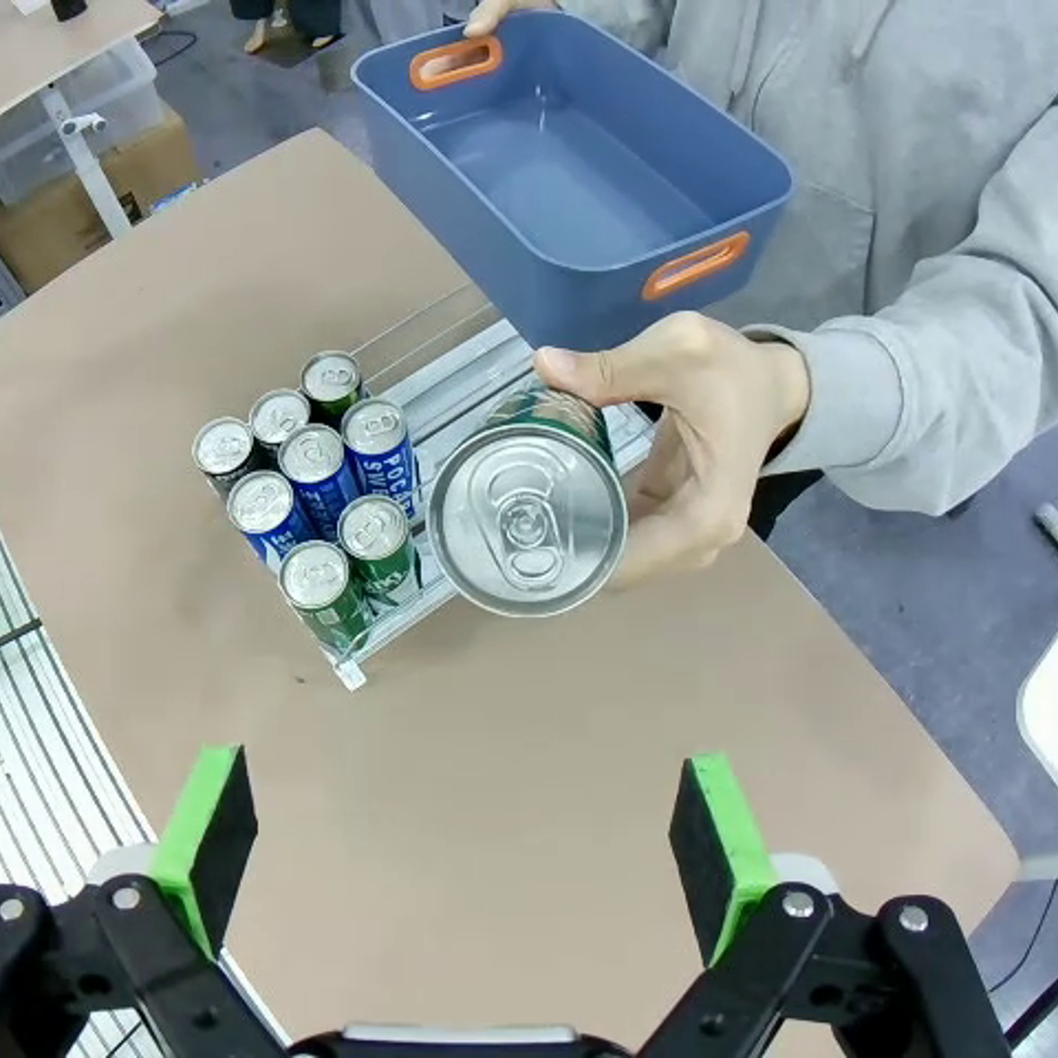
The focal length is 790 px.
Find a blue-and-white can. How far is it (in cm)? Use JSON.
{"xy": [375, 428], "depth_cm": 60.4}
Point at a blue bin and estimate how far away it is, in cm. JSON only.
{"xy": [600, 199], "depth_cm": 56.2}
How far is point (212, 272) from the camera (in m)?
0.867
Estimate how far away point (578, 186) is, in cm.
56.6
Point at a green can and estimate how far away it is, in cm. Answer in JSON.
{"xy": [375, 538], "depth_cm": 56.9}
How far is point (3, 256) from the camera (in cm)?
173.5
